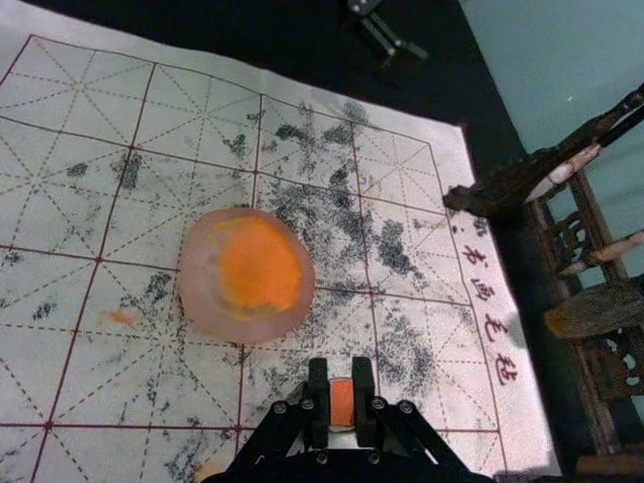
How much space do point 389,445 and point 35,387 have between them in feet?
0.642

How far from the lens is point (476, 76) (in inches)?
22.97

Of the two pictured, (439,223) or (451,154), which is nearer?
(439,223)

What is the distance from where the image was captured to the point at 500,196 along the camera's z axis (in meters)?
0.396

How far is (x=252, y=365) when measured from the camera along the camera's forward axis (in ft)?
0.859

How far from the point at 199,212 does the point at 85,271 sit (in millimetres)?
88

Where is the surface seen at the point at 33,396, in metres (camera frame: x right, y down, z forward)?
(-0.155, 0.083, 0.212)

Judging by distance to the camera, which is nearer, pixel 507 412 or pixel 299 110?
pixel 507 412

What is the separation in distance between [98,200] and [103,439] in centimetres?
15.6

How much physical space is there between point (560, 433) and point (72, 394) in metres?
0.351

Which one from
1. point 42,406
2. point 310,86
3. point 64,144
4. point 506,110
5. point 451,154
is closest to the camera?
point 42,406

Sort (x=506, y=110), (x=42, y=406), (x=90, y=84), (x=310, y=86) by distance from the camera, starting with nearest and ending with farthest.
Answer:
(x=42, y=406) < (x=90, y=84) < (x=310, y=86) < (x=506, y=110)

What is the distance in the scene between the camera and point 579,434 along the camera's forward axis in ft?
1.063

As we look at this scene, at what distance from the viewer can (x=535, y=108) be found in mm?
526

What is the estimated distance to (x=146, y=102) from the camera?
0.337 meters

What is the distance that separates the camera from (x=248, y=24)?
44.4 cm

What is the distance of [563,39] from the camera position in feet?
1.648

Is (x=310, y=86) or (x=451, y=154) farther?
(x=451, y=154)

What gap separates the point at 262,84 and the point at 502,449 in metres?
0.384

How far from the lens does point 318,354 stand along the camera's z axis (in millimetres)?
281

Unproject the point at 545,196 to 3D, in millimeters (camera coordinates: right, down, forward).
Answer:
(204, -41, 363)

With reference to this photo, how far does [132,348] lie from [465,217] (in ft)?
1.080

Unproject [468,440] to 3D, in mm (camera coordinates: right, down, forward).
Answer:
(106, 145, 287)
